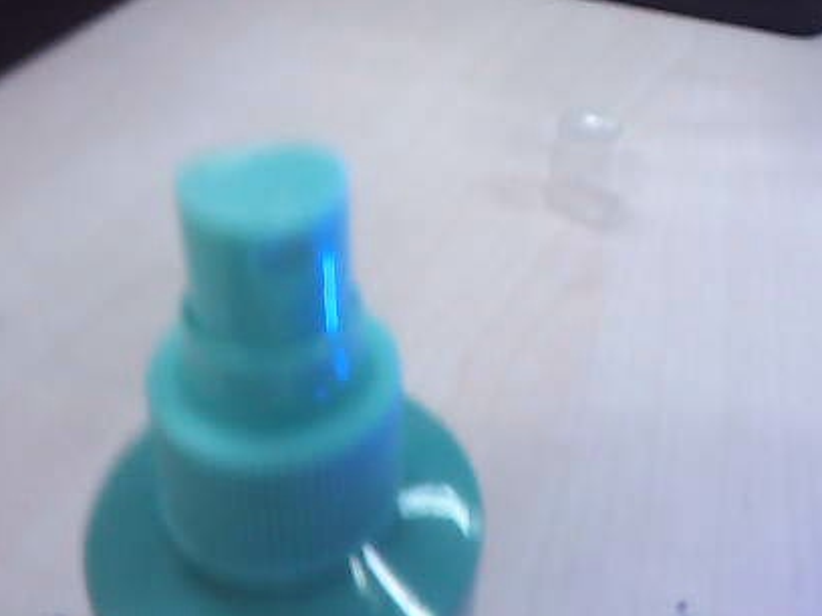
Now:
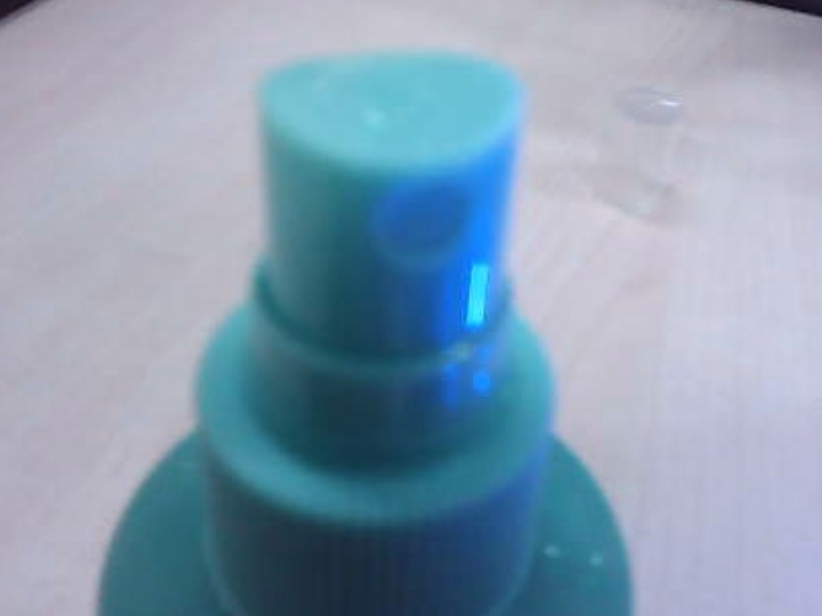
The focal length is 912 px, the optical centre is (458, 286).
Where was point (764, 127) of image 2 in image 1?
[710, 139]
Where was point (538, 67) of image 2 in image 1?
[506, 89]
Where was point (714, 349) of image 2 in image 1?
[641, 339]
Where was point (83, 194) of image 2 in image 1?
[91, 214]
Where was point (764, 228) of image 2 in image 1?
[700, 231]
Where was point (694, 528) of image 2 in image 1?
[607, 491]
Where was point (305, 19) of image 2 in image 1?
[294, 51]
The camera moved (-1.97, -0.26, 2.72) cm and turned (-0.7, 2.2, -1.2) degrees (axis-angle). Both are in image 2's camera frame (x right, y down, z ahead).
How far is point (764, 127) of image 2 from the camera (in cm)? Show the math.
Same point in image 1: (710, 139)
Lens distortion: small
Without the rotation = (710, 139) rotated by (0.7, -2.2, 1.2) degrees = (676, 134)
Shift in x = 676 - 764 = -88 px
Pixels from centre = 676 - 458 = 218 px
Depth = (focal length * move right - pixels from centre * move ahead) / shift = (912 * (-1.97) - 218 * 2.72) / (-88) = (-1796.64 - 592.96) / (-88) = -2389.6 / (-88) = 27.2 cm
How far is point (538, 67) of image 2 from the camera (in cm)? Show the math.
Same point in image 1: (506, 89)
Lens distortion: small
Without the rotation = (506, 89) rotated by (0.7, -2.2, 1.2) degrees = (475, 78)
Shift in x = 475 - 538 = -63 px
Pixels from centre = 475 - 458 = 17 px
Depth = (focal length * move right - pixels from centre * move ahead) / shift = (912 * (-1.97) - 17 * 2.72) / (-63) = (-1796.64 - 46.24) / (-63) = -1842.88 / (-63) = 29.3 cm
